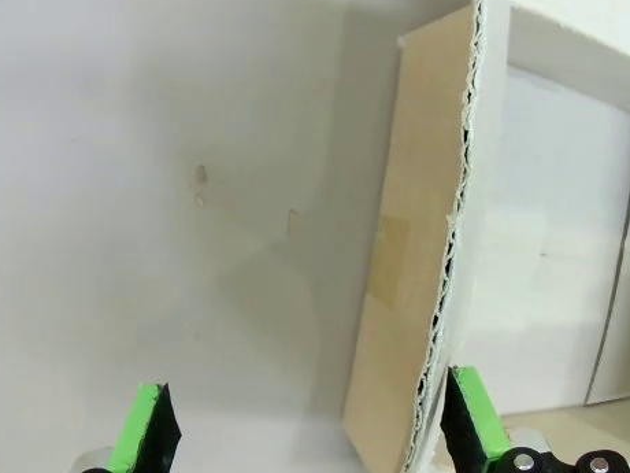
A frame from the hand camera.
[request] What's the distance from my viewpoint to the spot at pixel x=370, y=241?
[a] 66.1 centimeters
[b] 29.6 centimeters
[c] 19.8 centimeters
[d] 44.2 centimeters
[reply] [b] 29.6 centimeters
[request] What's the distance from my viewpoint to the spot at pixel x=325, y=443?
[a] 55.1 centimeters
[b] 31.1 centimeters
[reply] [b] 31.1 centimeters
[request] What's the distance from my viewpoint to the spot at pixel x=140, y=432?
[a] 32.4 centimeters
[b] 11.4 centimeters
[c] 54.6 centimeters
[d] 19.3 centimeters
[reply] [b] 11.4 centimeters
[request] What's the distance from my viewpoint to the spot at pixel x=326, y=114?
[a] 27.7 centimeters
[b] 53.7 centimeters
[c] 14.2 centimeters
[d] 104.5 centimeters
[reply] [a] 27.7 centimeters
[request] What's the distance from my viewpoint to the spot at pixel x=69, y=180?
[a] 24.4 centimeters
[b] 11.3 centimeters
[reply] [a] 24.4 centimeters
